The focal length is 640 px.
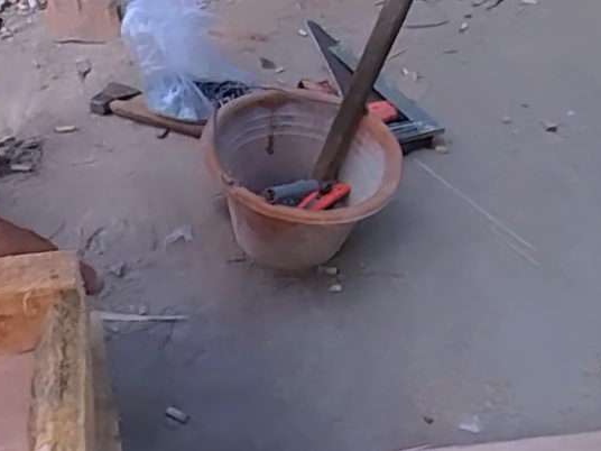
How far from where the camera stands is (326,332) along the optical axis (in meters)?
0.81

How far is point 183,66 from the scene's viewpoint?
3.256 feet

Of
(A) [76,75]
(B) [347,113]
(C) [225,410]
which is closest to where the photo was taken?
(C) [225,410]

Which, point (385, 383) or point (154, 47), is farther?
point (154, 47)

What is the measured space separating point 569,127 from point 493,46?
1.057 ft

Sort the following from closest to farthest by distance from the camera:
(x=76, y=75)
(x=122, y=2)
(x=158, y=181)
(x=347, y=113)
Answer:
1. (x=347, y=113)
2. (x=158, y=181)
3. (x=76, y=75)
4. (x=122, y=2)

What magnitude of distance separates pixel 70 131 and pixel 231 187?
411mm

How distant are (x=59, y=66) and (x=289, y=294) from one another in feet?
2.07

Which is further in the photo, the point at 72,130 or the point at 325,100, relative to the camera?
the point at 72,130

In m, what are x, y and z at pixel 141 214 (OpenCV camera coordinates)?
(-0.228, -0.015, 0.906)

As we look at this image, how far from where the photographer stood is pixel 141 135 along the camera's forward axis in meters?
1.03

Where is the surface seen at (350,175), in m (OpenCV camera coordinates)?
(0.069, -0.069, 0.896)

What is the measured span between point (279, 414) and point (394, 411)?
136mm

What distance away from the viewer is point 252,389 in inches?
28.96

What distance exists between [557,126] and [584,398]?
1.858ft

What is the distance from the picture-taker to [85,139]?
997 mm

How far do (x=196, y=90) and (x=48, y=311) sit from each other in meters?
0.64

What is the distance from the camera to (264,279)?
0.87 m

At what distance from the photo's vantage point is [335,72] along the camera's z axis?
1230 millimetres

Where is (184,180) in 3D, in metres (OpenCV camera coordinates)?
(-0.180, -0.071, 0.984)

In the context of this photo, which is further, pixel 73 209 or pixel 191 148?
pixel 191 148

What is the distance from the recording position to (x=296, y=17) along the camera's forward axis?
1.38 m

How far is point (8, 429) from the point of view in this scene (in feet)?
1.31
